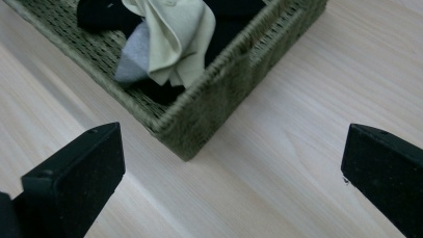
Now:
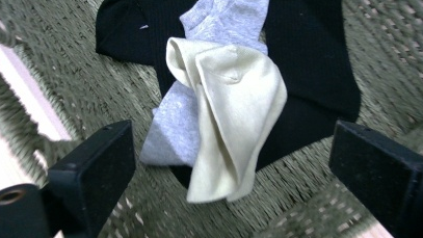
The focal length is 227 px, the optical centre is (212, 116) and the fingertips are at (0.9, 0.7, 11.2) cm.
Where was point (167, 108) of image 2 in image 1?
[131, 41]
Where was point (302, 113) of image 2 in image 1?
[231, 28]
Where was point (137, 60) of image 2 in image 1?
[108, 24]
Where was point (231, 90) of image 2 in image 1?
[169, 10]
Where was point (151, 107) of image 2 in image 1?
[121, 51]
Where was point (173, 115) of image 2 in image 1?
[135, 44]
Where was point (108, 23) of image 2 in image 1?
[85, 9]
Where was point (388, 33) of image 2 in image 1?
out of view
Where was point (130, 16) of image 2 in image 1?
[99, 2]
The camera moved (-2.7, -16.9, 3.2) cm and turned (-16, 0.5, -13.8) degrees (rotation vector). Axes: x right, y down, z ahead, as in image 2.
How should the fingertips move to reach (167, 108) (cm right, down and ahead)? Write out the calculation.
In image 1: (131, 41)
Lens distortion: small
Corrected for the turn = (131, 41) rotated by (16, -0.5, 13.8) degrees = (147, -60)
Shift in y = -60 - 108 = -168 px
Pixels from centre = -60 - 116 = -176 px
Depth = (focal length * move down - pixels from centre * move ahead) / shift = (227 * (-16.9) - (-176) * 3.2) / (-168) = (-3836.3 - (-563.2)) / (-168) = -3273.1 / (-168) = 19.5 cm
Right of the camera = (x - centre x) * depth / focal length = (167 - 212) * 19.5 / 227 = -3.9 cm
Down from the camera = (y - centre y) * depth / focal length = (108 - 116) * 19.5 / 227 = -0.7 cm
From the fingertips = (right, down, depth) - fingertips = (-3.9, -0.7, 19.5) - (0.9, 0.7, 11.2) = (-4.8, -1.4, 8.3) cm
If I closed now, would that point be between the fingertips? no
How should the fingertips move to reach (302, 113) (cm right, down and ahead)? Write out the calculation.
In image 1: (231, 28)
Lens distortion: small
Corrected for the turn = (231, 28) rotated by (16, -0.5, 13.8) degrees = (264, -47)
Shift in y = -47 - 113 = -160 px
Pixels from centre = -47 - 116 = -163 px
Depth = (focal length * move down - pixels from centre * move ahead) / shift = (227 * (-16.9) - (-163) * 3.2) / (-160) = (-3836.3 - (-521.6)) / (-160) = -3314.7 / (-160) = 20.7 cm
Right of the camera = (x - centre x) * depth / focal length = (302 - 212) * 20.7 / 227 = 8.2 cm
Down from the camera = (y - centre y) * depth / focal length = (113 - 116) * 20.7 / 227 = -0.3 cm
From the fingertips = (right, down, depth) - fingertips = (8.2, -0.3, 20.7) - (0.9, 0.7, 11.2) = (7.3, -1.0, 9.5) cm
If I closed now, would that point be between the fingertips? no
